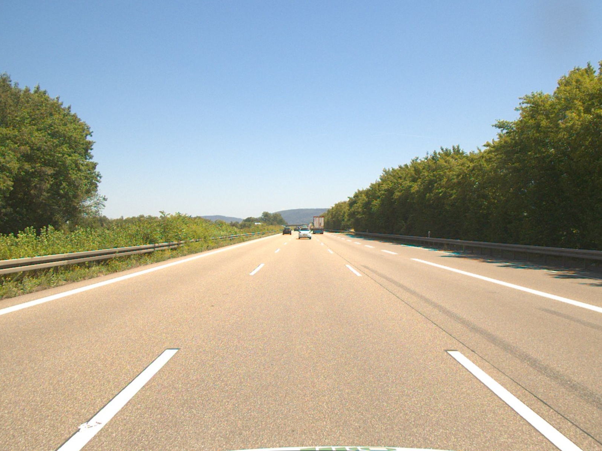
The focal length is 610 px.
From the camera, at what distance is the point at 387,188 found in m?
79.4

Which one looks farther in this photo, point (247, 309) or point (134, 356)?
point (247, 309)

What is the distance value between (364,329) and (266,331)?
1477 millimetres

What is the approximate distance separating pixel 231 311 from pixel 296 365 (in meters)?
4.37

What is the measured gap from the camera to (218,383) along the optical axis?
5.97m

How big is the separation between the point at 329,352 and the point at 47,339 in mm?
3821

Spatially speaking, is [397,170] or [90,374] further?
[397,170]

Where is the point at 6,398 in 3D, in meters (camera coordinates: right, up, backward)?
(-2.59, -1.45, -5.41)

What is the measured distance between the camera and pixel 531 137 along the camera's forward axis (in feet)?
103

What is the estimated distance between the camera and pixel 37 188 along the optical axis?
2624 inches

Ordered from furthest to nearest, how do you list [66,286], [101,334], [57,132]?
[57,132] > [66,286] > [101,334]

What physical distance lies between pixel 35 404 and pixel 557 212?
3063 cm

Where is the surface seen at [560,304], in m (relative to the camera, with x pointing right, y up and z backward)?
(5.27, -1.53, -12.21)

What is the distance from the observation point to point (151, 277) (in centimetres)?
1801

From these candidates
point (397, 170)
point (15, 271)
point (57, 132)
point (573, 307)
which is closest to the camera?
point (573, 307)

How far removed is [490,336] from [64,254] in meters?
12.9

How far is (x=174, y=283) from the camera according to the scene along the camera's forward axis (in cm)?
1632

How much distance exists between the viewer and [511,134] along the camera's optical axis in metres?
33.8

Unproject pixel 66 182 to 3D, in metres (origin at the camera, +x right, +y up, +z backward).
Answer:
(-25.95, 4.53, -68.05)

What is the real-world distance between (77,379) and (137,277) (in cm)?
1243

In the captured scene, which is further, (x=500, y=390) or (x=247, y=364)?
(x=247, y=364)

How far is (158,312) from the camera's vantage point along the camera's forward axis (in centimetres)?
1090

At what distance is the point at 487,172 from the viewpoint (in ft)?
131
